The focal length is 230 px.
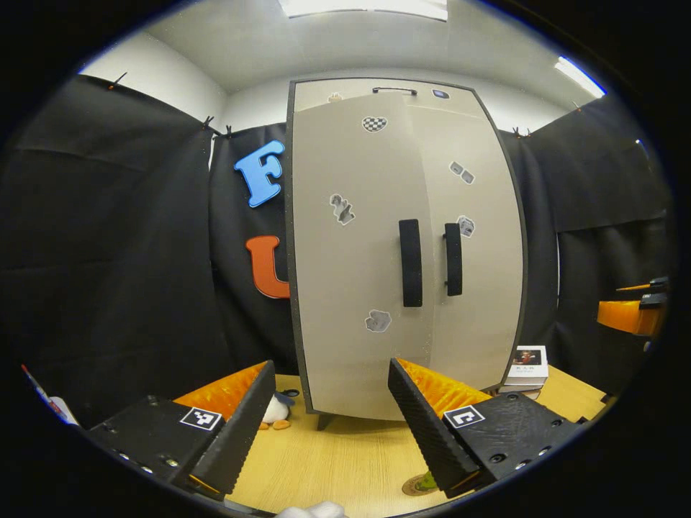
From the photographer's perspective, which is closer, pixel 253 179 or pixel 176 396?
pixel 176 396

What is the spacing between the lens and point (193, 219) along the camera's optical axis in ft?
2.62

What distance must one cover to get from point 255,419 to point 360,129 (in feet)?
1.47

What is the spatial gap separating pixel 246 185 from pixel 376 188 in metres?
0.86

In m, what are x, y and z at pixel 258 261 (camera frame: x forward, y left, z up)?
(0.996, 0.395, -0.013)

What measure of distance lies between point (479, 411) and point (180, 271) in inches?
37.81

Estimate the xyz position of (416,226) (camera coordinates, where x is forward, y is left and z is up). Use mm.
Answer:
(319, -103, 54)

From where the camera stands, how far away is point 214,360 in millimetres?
836

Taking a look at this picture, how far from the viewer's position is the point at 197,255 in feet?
2.70

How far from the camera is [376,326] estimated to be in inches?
14.19

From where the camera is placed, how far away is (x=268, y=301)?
100.6cm

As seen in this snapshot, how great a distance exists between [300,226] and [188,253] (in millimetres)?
667

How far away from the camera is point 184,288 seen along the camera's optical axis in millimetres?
739

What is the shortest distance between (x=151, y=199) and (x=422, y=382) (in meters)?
0.93

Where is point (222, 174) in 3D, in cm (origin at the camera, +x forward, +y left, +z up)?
(92.9, 58.6, 46.9)

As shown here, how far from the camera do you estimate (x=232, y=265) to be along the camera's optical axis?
97.8 centimetres

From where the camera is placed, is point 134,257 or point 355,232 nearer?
point 355,232

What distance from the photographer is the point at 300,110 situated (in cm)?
41.0

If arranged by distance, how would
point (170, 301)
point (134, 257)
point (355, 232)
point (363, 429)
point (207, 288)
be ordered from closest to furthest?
point (355, 232), point (363, 429), point (134, 257), point (170, 301), point (207, 288)

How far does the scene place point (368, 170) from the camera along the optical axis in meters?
0.35

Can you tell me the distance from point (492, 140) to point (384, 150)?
0.28 meters

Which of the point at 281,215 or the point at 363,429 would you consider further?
the point at 281,215

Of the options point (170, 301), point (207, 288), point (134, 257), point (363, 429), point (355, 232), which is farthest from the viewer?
point (207, 288)
